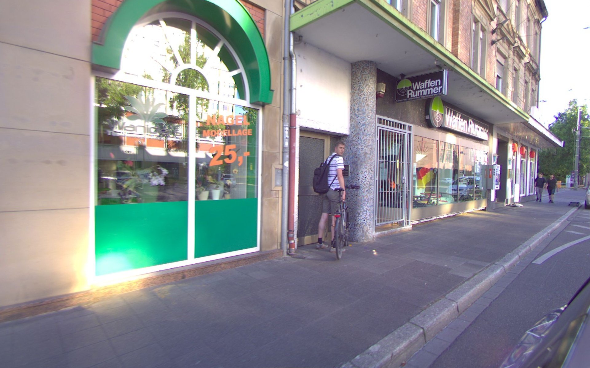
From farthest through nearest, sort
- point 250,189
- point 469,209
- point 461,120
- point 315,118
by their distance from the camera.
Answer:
point 469,209 → point 461,120 → point 315,118 → point 250,189

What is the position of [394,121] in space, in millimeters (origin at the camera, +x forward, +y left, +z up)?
(7437, -2527, 1383)

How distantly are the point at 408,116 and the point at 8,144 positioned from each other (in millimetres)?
7561

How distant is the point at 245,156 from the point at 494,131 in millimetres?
12668

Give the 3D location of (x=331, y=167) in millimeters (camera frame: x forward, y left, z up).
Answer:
(5600, -743, 233)

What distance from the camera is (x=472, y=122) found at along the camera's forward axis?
34.9 feet

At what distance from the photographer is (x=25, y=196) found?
283 centimetres

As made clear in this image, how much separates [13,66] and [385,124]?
6.31 metres

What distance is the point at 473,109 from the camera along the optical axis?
35.7ft

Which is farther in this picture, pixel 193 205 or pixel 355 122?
pixel 355 122

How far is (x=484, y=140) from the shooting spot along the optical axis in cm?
1219

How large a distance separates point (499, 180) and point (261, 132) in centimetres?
1559

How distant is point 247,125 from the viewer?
5022mm

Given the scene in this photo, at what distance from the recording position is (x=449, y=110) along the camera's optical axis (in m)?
9.21

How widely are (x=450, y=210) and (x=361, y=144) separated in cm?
530

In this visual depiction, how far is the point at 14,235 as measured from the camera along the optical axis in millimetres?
2772

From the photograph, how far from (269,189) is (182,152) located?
3.55 meters

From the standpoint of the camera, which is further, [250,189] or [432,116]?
[432,116]

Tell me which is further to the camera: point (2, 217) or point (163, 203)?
point (163, 203)

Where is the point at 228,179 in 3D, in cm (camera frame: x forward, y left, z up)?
(498, 102, 2)

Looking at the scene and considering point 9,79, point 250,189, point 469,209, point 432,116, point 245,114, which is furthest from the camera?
point 469,209

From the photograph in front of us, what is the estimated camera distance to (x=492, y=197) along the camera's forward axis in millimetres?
13014

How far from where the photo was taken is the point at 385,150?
328 inches
